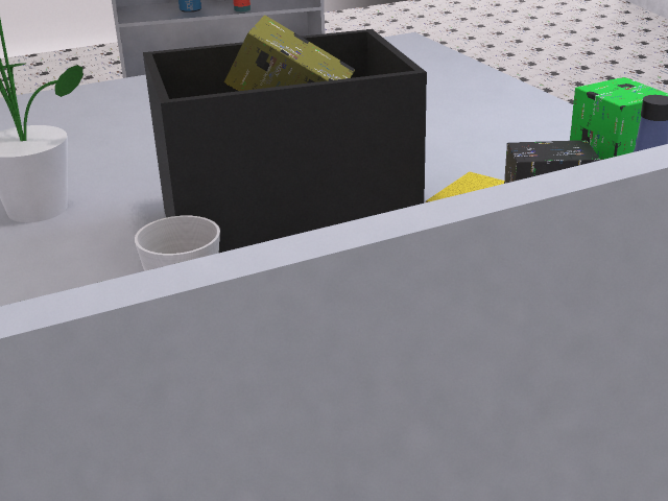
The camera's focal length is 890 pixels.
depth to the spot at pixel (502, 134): 142.7 centimeters.
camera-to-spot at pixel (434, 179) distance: 128.2 centimeters.
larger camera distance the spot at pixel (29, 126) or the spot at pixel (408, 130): The spot at pixel (29, 126).
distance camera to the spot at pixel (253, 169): 100.4 centimeters.
